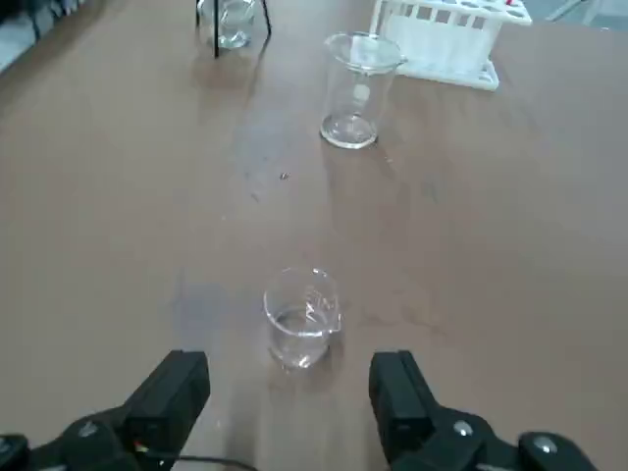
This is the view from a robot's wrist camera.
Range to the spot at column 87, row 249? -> 31.0 cm
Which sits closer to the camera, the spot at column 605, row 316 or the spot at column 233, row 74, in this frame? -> the spot at column 605, row 316
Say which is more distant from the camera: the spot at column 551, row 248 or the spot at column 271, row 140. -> the spot at column 271, row 140
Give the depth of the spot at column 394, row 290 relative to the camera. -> 31.5 cm
